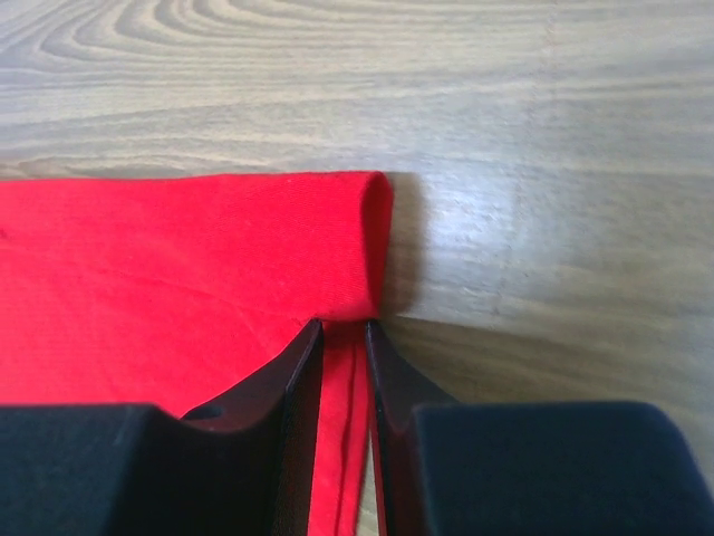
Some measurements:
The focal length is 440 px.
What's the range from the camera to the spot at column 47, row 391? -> 29.1 centimetres
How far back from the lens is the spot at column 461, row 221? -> 13.1 centimetres
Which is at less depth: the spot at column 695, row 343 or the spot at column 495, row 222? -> The spot at column 695, row 343
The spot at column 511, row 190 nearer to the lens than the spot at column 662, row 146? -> No
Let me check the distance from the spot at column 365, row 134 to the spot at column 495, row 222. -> 5.3 centimetres
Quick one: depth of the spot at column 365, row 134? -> 14.6 centimetres
